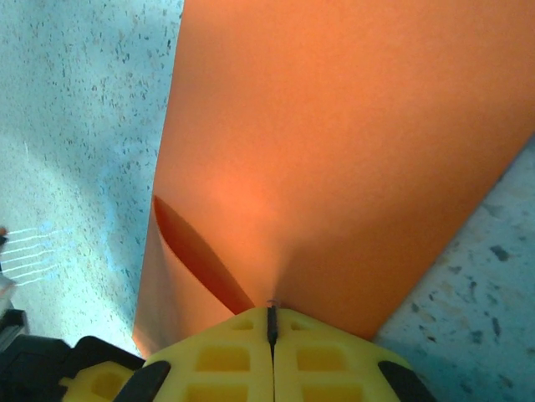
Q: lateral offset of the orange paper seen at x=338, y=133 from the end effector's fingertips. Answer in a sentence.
I'd say 0.014 m to the right.

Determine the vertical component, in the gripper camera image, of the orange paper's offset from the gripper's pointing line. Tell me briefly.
Looks like 0.055 m up.

